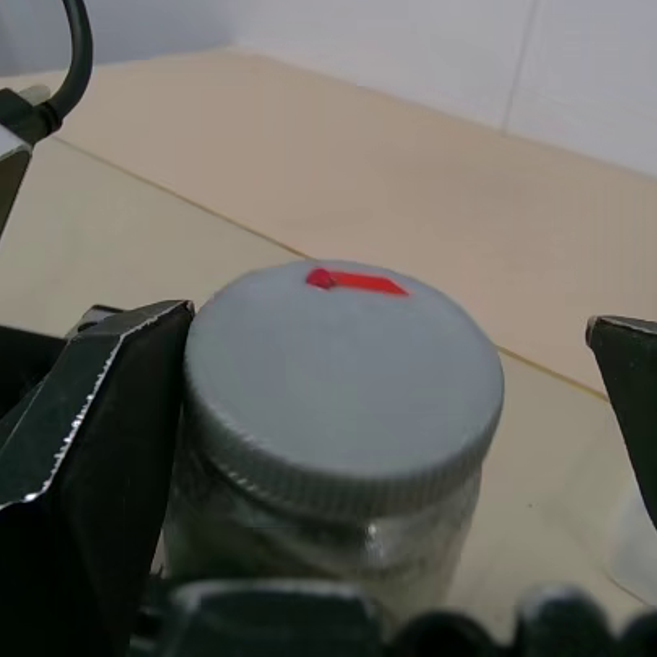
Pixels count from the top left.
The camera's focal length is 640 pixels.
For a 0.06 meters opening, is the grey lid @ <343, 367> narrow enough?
yep
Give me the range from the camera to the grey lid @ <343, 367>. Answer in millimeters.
about 85 millimeters
